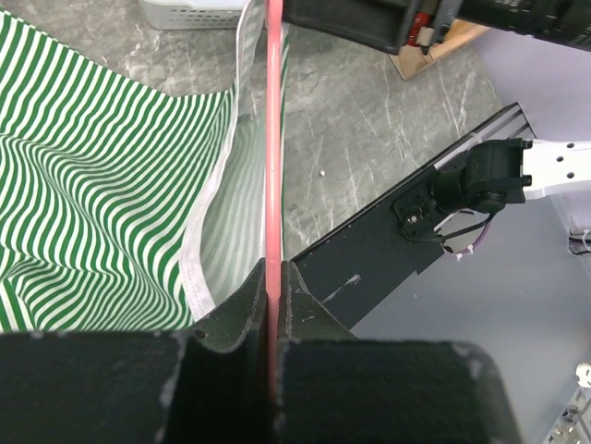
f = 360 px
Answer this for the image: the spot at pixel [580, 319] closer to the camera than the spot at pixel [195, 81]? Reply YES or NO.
NO
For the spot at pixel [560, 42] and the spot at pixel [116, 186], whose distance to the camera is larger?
The spot at pixel [116, 186], it's more distant.
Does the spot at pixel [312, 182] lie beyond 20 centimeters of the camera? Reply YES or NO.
YES
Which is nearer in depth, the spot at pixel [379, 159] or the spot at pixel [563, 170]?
The spot at pixel [563, 170] sits closer.
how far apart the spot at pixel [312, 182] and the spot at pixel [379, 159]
They're about 12.2 centimeters apart.
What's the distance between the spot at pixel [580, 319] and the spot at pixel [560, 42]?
Straight line: 68.6 centimeters.
